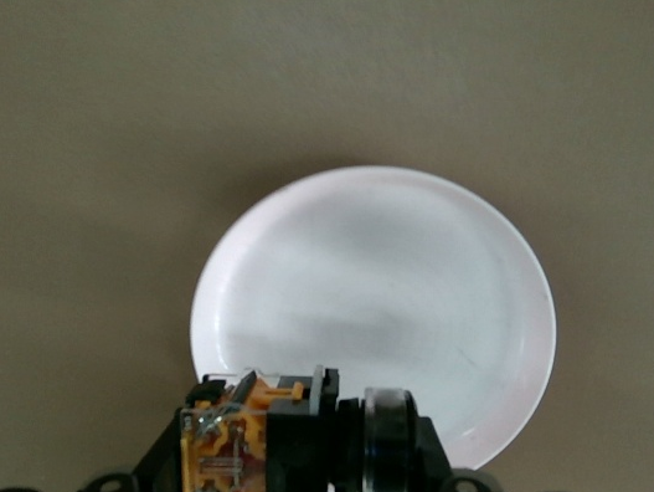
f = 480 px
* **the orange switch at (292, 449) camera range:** 126 millimetres.
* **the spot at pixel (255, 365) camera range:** 267 millimetres.
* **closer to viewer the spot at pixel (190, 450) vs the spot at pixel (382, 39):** The spot at pixel (190, 450).
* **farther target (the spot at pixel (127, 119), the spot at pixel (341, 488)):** The spot at pixel (127, 119).
